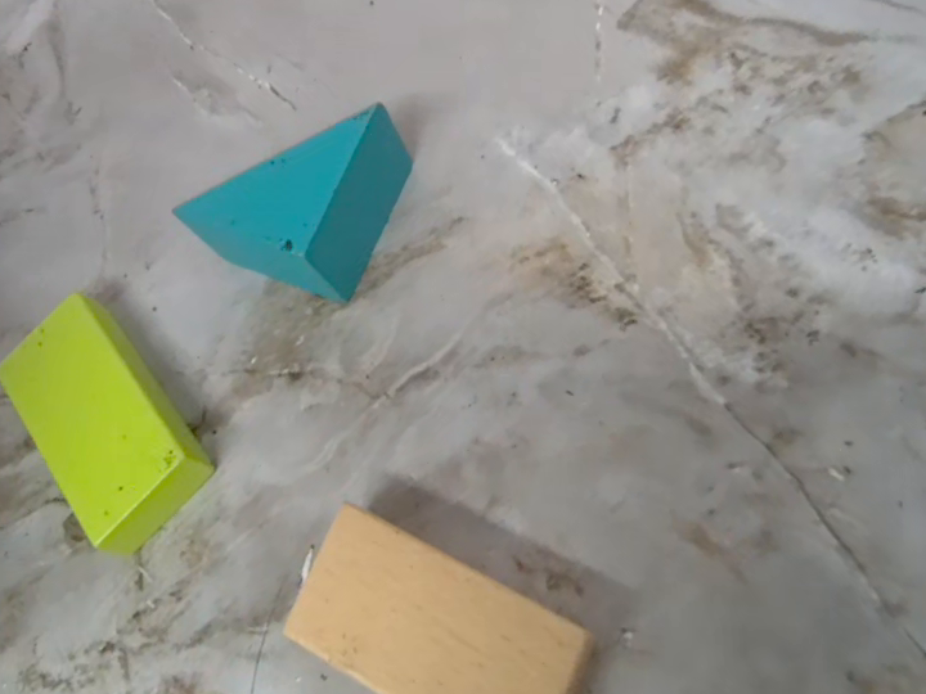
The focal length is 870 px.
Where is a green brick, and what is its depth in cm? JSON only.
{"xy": [129, 465], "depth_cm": 20.6}
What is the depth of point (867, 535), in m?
0.173
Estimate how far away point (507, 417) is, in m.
0.202
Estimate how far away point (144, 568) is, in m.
0.214
